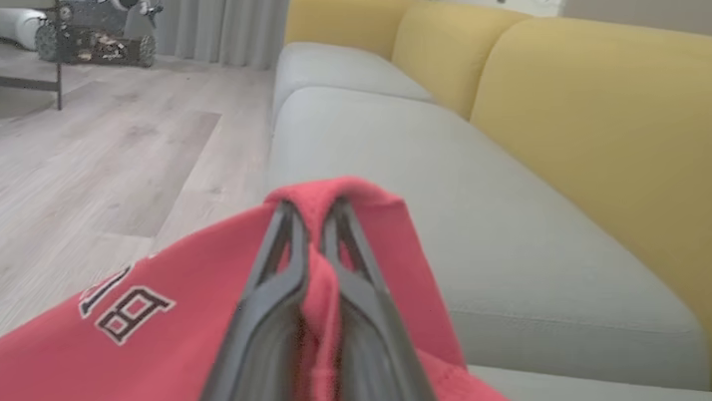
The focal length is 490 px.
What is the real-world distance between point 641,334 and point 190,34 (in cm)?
341.7

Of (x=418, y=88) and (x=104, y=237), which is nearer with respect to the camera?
(x=104, y=237)

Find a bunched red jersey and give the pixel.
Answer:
(71,397)

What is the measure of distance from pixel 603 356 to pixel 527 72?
87.0 cm

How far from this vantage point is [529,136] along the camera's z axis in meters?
1.223

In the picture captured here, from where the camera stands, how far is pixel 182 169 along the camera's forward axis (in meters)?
1.585

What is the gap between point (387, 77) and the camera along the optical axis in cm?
192.9

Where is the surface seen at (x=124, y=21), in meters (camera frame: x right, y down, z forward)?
(-1.432, -1.108, 2.833)

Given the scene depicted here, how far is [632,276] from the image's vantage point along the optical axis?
0.689m

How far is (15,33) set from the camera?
8.832 ft

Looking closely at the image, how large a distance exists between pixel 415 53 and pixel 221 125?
3.074 ft

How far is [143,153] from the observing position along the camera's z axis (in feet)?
5.404

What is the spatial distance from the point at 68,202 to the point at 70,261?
28.6 cm

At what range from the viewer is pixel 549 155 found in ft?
3.694

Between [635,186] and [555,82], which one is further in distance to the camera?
[555,82]

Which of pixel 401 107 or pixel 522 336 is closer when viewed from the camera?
pixel 522 336

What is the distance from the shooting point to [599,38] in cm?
106.7

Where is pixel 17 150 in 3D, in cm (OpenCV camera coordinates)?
(-108.7, -15.9, 145.7)
